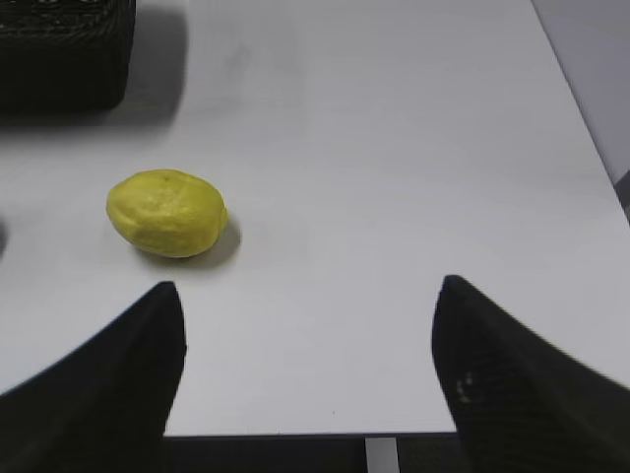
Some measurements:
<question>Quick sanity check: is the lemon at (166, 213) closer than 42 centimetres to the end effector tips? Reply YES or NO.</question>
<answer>YES</answer>
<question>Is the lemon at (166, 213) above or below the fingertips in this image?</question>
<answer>above</answer>
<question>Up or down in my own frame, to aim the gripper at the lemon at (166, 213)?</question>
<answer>down</answer>
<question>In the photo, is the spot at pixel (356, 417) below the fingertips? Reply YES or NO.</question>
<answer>YES</answer>
